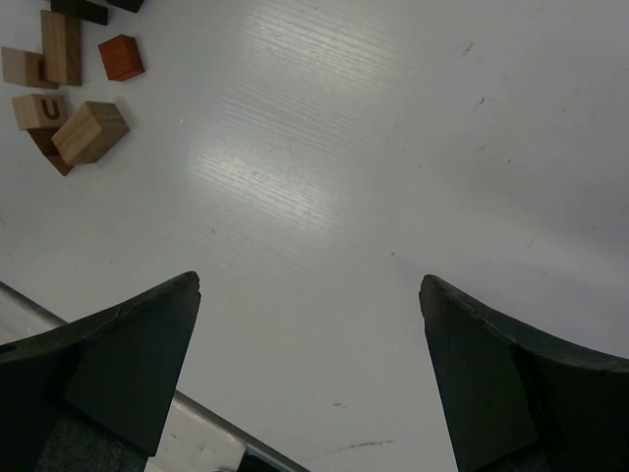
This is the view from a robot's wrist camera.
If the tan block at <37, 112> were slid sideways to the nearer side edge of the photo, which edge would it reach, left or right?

left

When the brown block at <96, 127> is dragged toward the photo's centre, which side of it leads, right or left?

right

